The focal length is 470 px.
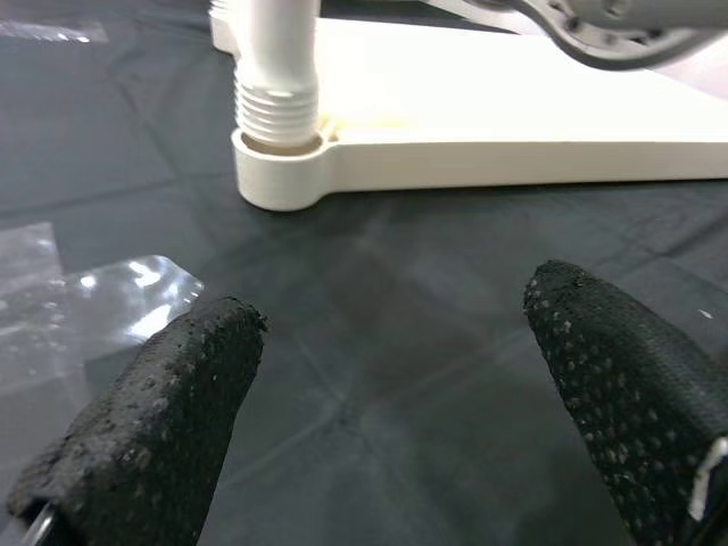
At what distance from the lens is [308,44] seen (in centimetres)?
23.3

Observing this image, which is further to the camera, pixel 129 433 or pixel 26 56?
pixel 26 56

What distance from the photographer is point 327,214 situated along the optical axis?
283mm

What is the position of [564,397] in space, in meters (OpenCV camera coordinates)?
(0.037, 0.024, 0.086)

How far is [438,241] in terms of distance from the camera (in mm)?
279

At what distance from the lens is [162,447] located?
6.1 centimetres

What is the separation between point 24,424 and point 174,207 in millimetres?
143

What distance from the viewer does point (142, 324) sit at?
0.199 m

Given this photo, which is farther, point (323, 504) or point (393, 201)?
point (393, 201)

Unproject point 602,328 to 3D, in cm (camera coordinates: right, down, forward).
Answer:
(3.9, 0.9, 7.5)

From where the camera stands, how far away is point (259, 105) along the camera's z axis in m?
0.242

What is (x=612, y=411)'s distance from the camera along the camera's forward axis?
0.071m

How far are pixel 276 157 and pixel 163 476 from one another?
0.212 metres

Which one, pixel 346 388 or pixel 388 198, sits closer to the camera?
pixel 346 388

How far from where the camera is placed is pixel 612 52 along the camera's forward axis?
192 mm

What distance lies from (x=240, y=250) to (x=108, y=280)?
0.065m

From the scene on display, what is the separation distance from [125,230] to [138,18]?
0.439m

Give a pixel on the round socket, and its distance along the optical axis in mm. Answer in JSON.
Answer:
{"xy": [280, 171], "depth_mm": 255}
